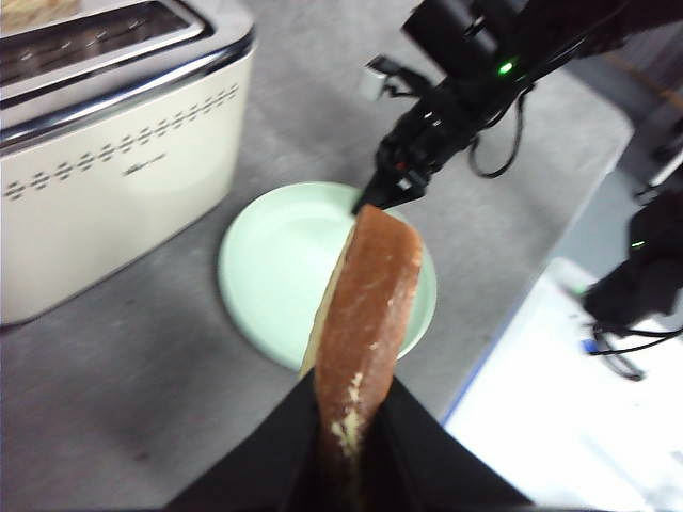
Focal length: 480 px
[request] How far into the scene is the plate at (280, 272), counting from the camera? No need to be exact.
[reply] 46 cm
[request] By what amount is pixel (557, 352) deeper than the bread at (368, 300)? No need to be exact.
[reply] 41 cm
[request] Estimate the camera's range to pixel (164, 114). No need to be exact.
[reply] 31 cm
[request] How far away from the viewer does pixel (376, 124) sit? No need to be exact.
[reply] 65 cm
[request] Can you tell how far pixel (435, 155) is from the camera? No need to be exact.
[reply] 44 cm
